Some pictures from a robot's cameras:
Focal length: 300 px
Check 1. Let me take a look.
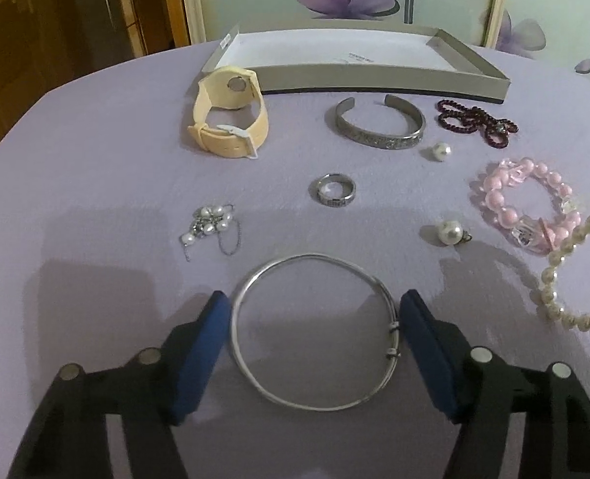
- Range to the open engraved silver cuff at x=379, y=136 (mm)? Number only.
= 180
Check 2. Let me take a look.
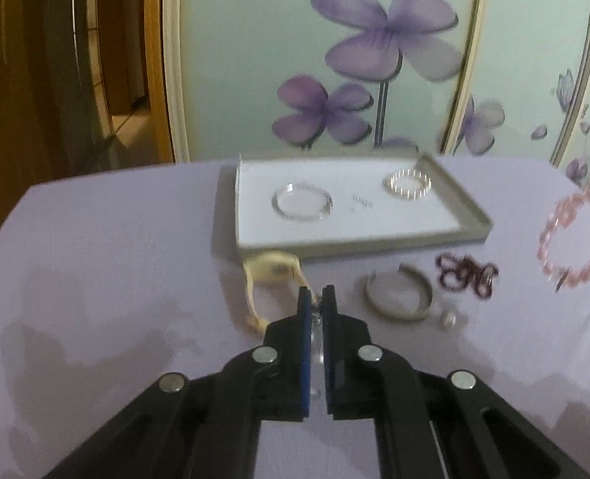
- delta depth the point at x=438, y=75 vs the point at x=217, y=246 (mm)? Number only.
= 393
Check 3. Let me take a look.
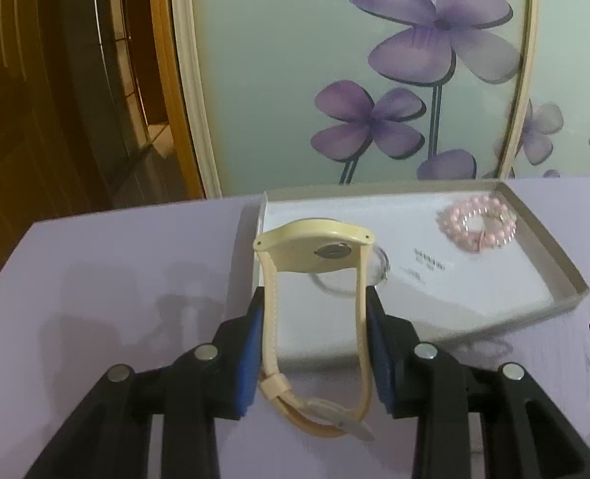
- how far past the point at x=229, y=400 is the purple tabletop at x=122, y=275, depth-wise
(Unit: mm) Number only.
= 202
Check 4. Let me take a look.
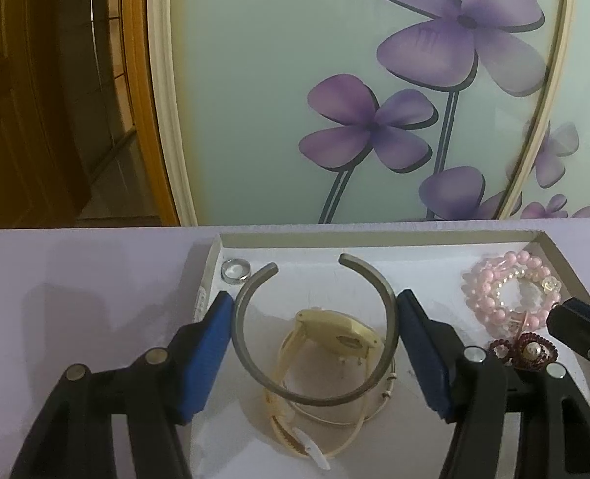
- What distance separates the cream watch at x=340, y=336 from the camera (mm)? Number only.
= 148
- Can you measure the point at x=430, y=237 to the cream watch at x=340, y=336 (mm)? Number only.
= 122
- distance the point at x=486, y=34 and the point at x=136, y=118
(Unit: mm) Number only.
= 676
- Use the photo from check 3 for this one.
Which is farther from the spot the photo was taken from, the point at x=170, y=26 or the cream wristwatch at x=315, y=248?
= point at x=170, y=26
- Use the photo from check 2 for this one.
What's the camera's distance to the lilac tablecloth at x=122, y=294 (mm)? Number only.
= 250
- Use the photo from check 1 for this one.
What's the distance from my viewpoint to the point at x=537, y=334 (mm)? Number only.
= 102
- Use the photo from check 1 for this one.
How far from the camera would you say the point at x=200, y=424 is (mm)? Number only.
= 96
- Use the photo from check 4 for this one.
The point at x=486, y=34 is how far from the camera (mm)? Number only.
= 383
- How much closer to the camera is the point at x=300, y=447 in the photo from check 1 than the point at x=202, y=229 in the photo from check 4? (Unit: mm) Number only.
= 161
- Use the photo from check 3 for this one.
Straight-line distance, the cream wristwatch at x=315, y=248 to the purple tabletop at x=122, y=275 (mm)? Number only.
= 244
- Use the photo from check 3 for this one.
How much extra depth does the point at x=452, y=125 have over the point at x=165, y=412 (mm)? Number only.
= 576
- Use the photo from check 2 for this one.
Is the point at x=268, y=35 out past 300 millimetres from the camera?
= yes
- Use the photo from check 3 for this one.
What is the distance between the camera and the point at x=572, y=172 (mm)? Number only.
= 780
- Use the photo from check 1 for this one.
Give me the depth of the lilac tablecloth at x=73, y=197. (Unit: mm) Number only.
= 178
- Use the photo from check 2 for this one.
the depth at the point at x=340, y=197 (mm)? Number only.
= 376
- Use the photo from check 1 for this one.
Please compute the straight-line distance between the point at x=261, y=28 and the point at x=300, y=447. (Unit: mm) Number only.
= 437
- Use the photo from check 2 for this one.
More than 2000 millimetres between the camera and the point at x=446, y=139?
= no
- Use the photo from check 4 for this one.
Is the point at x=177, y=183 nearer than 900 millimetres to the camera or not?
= yes
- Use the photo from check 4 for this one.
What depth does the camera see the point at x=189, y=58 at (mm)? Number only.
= 421
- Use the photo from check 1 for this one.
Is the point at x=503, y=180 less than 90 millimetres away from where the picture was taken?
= no
